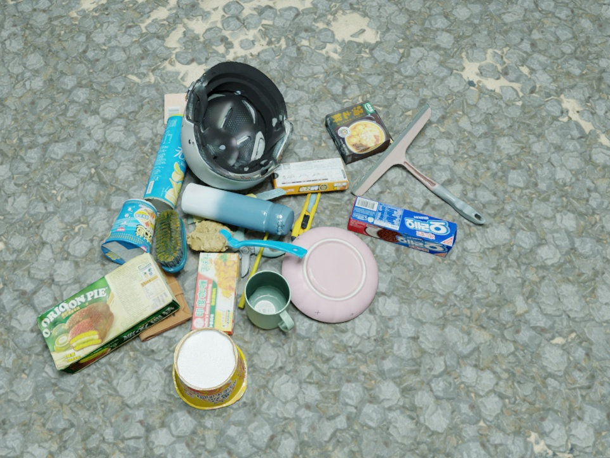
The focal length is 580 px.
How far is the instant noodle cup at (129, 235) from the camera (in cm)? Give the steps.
Edge pixels: (150, 202), (117, 263)
True size across the view ≈ 13.6 cm
Size in the image = √((150 - 117)² + (263 - 202)²) = 69 px
Distance from the camera = focal length · true size / size in the image = 580 · 13.6 / 69 = 114.3 cm
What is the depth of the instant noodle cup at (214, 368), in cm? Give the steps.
Edge pixels: (209, 327), (209, 409)
True size across the view ≈ 14.3 cm
Size in the image = 409 - 327 = 82 px
Distance from the camera = focal length · true size / size in the image = 580 · 14.3 / 82 = 101.1 cm
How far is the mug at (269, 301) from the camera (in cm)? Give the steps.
Edge pixels: (269, 271), (269, 329)
True size across the view ≈ 10.7 cm
Size in the image = 329 - 271 = 58 px
Distance from the camera = focal length · true size / size in the image = 580 · 10.7 / 58 = 107.0 cm
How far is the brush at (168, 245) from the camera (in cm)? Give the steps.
Edge pixels: (170, 209), (170, 273)
True size across the view ≈ 12.4 cm
Size in the image = 273 - 209 = 64 px
Distance from the camera = focal length · true size / size in the image = 580 · 12.4 / 64 = 112.4 cm
